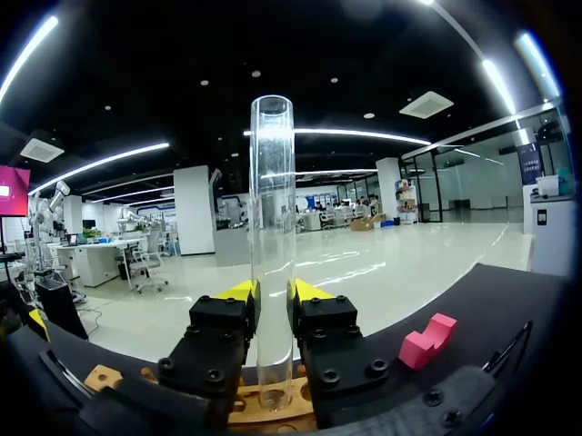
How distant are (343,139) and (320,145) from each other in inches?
25.27

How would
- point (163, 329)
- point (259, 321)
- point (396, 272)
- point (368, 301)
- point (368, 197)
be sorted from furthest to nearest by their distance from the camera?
point (368, 197)
point (396, 272)
point (368, 301)
point (163, 329)
point (259, 321)

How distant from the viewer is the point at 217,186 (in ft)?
18.116

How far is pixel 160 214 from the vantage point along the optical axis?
5.132m

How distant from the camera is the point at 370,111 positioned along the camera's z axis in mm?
3325

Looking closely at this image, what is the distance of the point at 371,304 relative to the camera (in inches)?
63.31

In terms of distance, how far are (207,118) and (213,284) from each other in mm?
2952

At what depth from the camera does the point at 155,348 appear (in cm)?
101.0

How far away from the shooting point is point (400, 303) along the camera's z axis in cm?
146.3

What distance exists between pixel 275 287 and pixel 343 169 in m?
5.764

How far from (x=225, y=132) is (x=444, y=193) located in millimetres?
5826

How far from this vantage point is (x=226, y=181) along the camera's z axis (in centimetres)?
558.7

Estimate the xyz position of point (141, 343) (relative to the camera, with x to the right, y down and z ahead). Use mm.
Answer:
(-1170, 1126, 1014)

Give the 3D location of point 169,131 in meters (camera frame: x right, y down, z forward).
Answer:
(-2.189, -1.612, 3.151)

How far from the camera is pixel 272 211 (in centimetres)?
9.7

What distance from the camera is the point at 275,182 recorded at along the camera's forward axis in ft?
0.321

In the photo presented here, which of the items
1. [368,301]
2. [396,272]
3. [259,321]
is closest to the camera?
[259,321]

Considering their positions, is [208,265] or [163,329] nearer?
[163,329]

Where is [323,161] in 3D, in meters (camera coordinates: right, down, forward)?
(1.266, -1.455, 5.309)

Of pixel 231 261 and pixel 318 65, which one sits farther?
pixel 231 261

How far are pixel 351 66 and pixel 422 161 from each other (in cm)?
412.6

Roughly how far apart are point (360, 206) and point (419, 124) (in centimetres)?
318.6
